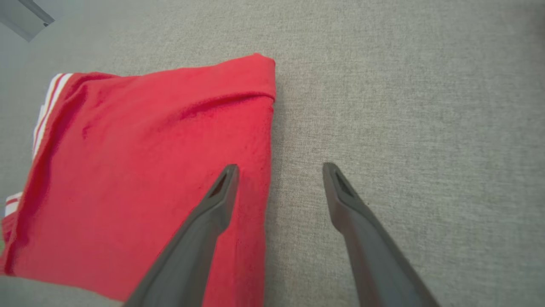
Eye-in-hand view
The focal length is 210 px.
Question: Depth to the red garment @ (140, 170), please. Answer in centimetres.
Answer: 13.5 centimetres

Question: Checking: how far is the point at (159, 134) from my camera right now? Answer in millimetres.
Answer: 135 millimetres

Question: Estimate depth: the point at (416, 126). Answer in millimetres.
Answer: 128 millimetres

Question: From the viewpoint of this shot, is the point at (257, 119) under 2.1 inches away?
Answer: no

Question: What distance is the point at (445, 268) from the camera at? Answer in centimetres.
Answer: 10.3 centimetres

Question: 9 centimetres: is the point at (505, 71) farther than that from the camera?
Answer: yes

